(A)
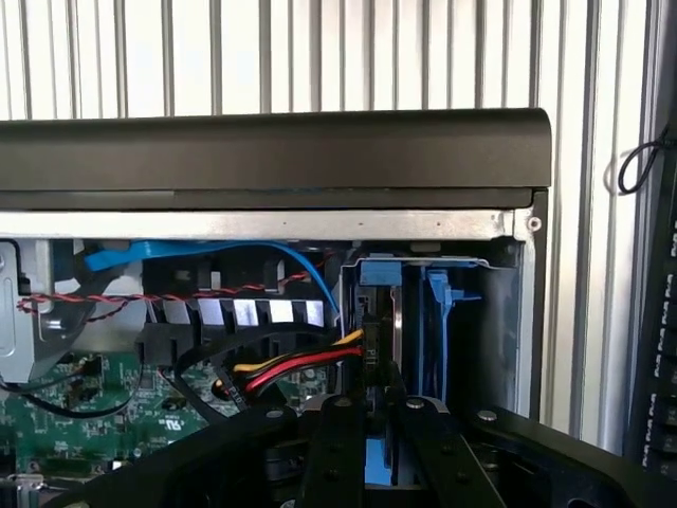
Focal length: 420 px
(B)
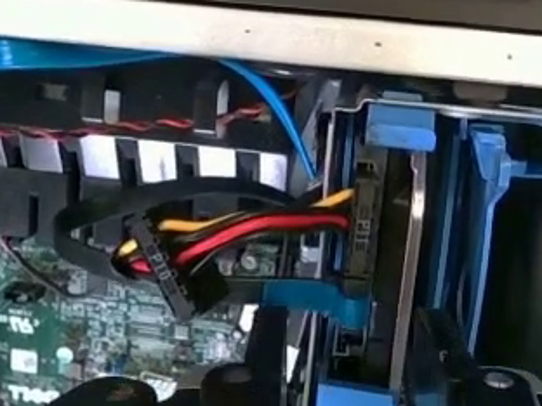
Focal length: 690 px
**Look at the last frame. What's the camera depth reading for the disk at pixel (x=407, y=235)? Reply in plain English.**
Depth: 176 mm.

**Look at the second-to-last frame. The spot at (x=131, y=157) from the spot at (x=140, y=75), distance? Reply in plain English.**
It comes to 224 mm.

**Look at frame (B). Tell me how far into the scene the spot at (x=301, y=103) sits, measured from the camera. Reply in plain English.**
Close to 219 mm.

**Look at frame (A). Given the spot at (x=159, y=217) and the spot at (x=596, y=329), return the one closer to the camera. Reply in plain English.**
Looks like the spot at (x=159, y=217).

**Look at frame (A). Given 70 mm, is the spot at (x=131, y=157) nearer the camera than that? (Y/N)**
N

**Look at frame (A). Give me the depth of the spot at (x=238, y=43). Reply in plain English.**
Approximately 328 mm.

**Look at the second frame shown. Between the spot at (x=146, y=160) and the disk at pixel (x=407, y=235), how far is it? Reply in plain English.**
Approximately 100 mm.

